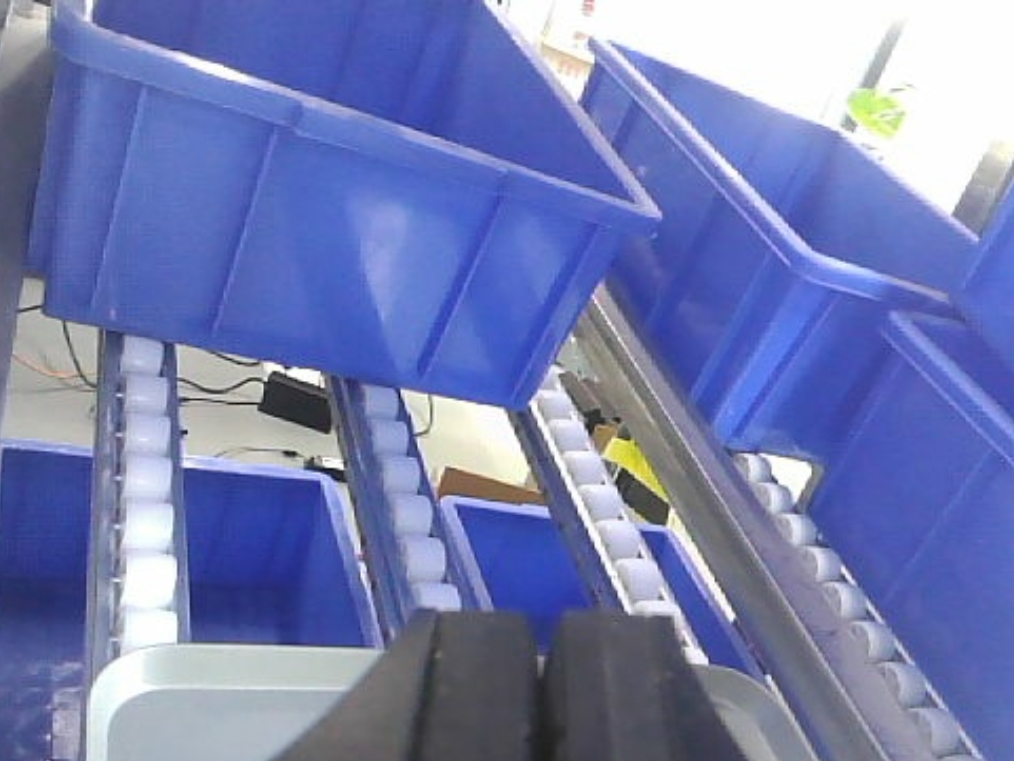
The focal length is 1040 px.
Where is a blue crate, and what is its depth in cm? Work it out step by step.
Pixel: (348, 188)
Edges: (49, 129), (650, 229)
Span in the image = sqrt((650 - 49)**2 + (229 - 129)**2) = 609 px
Real span ~ 33.1 cm
Depth = focal length * real span / span in the image = 1040 * 33.1 / 609 = 56.5 cm
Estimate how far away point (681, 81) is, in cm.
101.0
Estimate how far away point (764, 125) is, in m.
1.045
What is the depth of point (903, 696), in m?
0.627
